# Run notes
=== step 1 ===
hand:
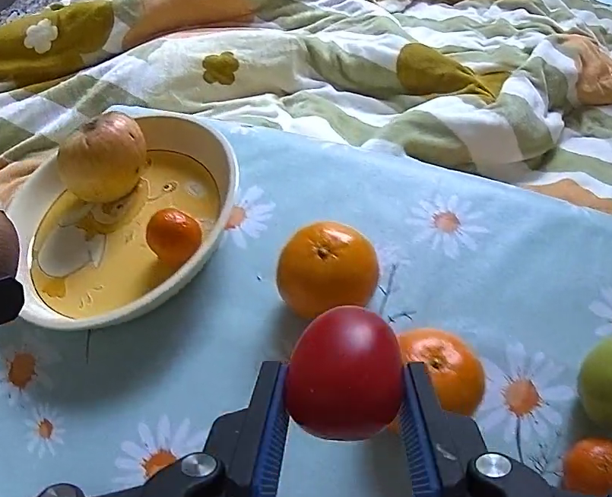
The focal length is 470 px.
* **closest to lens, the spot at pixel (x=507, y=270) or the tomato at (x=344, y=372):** The tomato at (x=344, y=372)
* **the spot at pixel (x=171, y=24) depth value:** 825mm
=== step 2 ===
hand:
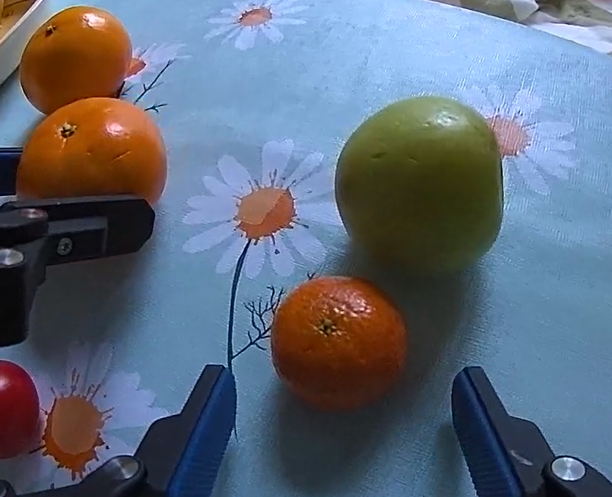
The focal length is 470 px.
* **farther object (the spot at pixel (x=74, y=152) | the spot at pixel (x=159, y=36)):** The spot at pixel (x=159, y=36)
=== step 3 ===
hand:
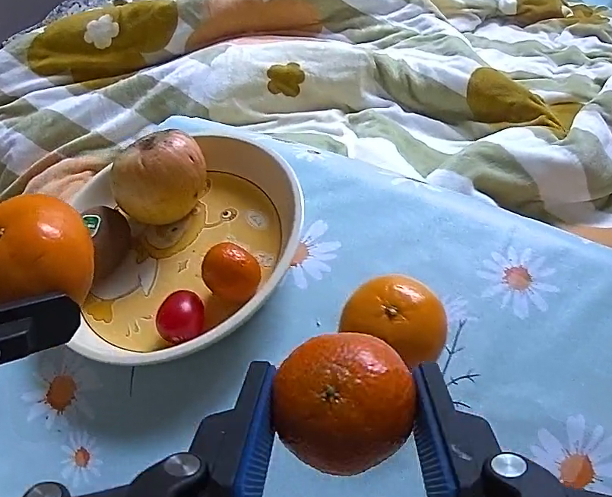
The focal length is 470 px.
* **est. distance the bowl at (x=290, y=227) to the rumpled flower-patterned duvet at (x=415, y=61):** 536mm
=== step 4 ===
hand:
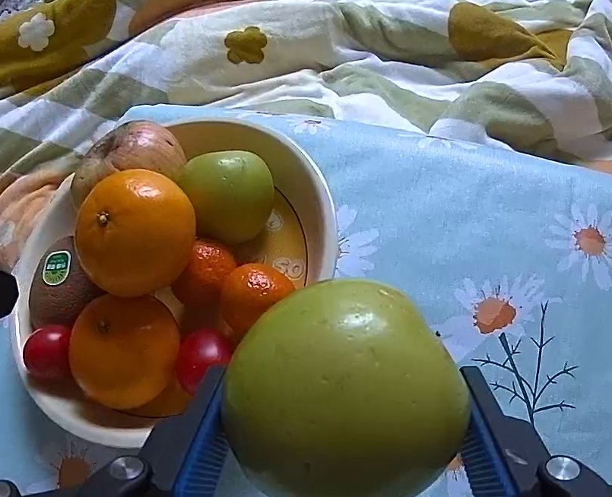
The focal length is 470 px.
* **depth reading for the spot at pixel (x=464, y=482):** 181mm
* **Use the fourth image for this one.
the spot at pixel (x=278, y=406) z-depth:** 90mm
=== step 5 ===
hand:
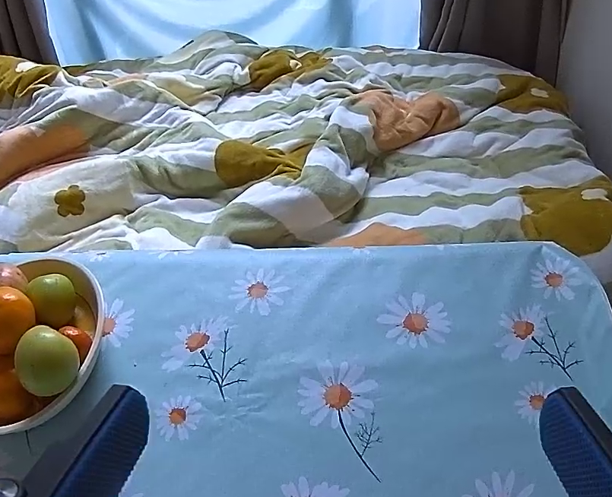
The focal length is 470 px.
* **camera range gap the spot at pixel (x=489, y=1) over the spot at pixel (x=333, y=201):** 476mm
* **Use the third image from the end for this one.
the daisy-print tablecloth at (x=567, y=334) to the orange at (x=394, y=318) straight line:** 121mm
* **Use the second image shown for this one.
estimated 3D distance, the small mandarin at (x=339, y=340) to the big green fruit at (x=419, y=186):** 42mm
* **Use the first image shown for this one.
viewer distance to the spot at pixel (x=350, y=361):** 105mm
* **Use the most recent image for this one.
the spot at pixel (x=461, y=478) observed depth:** 295mm
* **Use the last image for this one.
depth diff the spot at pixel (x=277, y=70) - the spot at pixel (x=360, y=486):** 866mm
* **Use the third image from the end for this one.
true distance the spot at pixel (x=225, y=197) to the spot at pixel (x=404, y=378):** 276mm
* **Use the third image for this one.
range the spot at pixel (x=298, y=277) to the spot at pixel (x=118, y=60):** 770mm
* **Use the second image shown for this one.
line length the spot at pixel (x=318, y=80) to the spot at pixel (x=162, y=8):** 136mm
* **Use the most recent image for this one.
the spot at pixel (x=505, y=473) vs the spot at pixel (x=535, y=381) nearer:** The spot at pixel (x=505, y=473)
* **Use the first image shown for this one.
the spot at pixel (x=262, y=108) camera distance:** 698mm
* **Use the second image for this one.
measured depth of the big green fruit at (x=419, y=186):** 110mm
